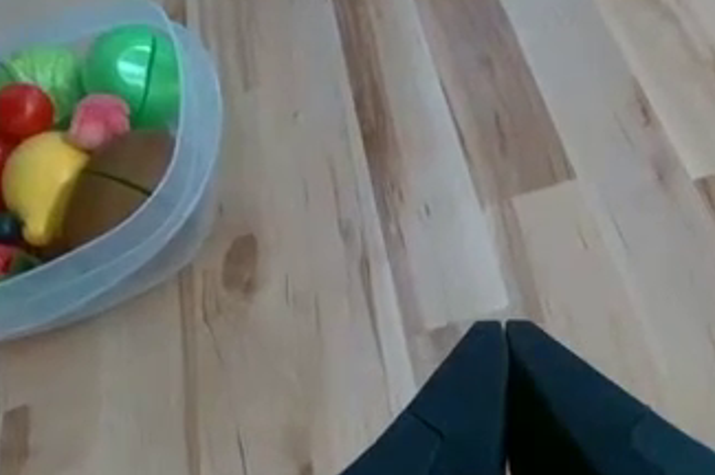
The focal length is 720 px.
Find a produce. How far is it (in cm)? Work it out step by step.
Position in the image: (45, 161)
Edge pixels: (22, 223), (59, 132)
Size in the image = √((59 − 22)² + (223 − 132)²) = 98 px
Physical size ≈ 4.3 cm
Distance = focal length × physical size ÷ size in the image = 720 × 4.3 ÷ 98 = 31.6 cm
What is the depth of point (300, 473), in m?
0.265
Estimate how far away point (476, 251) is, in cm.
30.2
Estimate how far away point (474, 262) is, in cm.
30.0
